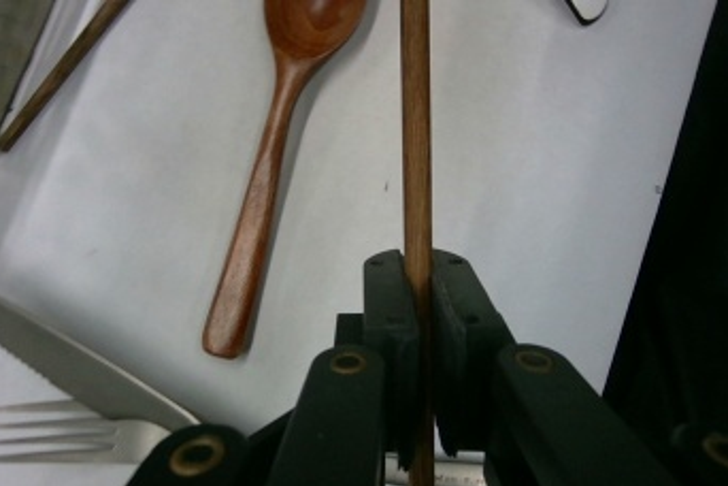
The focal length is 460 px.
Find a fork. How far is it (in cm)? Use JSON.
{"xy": [81, 438], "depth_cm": 16.7}
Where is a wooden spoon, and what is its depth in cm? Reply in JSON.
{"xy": [313, 26], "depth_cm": 17.6}
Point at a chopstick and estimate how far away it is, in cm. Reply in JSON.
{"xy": [81, 47], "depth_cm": 19.1}
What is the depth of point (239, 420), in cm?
17.5
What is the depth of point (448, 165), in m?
0.18
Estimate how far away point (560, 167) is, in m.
0.18
